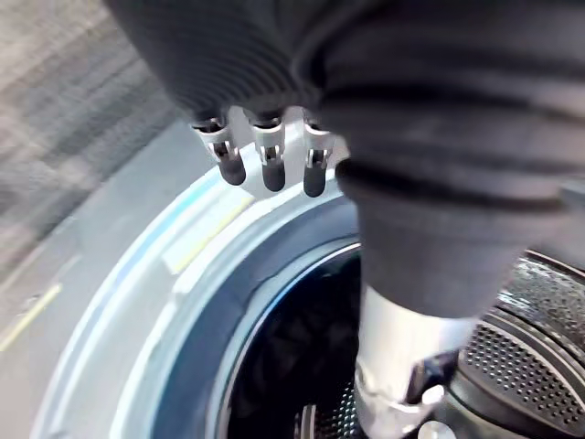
The segment joining the surface at [303, 58] and the surface at [481, 312] has a length of seventy millimetres.
Measured from the camera, the surface at [64, 147] is three hundred thirty-one millimetres away.
The surface at [403, 295] lies at roughly sixty-eight millimetres from the camera.
In this image, the depth of the surface at [303, 58] is roughly forty-seven millimetres.
Measured from the camera, the surface at [396, 285] is sixty-seven millimetres away.
The surface at [368, 261] sits sixty-nine millimetres from the camera.
Measured point to point, the surface at [403, 295] and the surface at [493, 264] are twenty millimetres apart.
From the lens, the surface at [493, 264] is about fifty-seven millimetres away.
